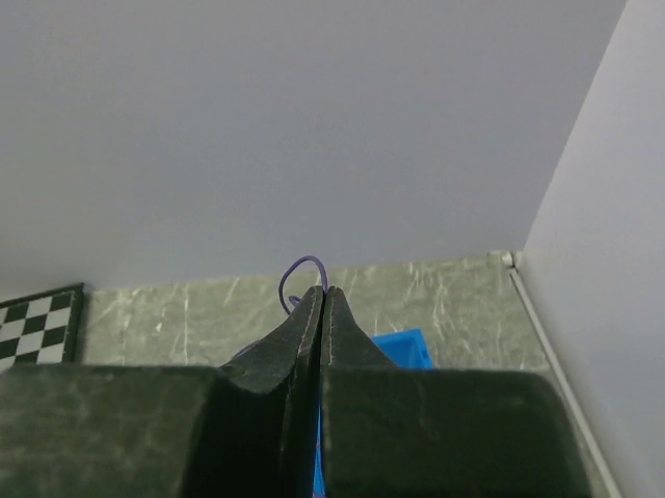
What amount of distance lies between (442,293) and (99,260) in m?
0.582

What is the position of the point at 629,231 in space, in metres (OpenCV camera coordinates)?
(0.336, -0.018, 0.470)

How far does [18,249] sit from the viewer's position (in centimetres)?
65.6

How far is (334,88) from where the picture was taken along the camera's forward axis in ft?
1.617

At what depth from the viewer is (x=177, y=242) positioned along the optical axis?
0.667 metres

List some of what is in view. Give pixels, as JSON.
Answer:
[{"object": "purple cable", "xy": [324, 273]}]

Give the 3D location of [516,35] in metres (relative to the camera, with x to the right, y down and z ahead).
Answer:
(0.201, -0.240, 0.460)

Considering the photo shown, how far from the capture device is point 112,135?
0.520 m

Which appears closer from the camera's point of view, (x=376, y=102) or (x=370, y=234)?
(x=376, y=102)

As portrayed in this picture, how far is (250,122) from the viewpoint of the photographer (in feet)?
1.705

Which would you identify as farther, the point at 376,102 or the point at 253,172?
the point at 253,172

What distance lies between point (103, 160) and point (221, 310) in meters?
0.292

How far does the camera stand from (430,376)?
0.034 meters

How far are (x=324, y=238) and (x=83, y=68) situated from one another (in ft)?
1.294

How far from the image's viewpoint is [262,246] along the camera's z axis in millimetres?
687

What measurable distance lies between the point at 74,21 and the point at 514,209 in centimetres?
63.5

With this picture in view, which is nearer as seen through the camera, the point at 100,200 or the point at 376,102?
the point at 376,102

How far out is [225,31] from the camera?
17.24 inches
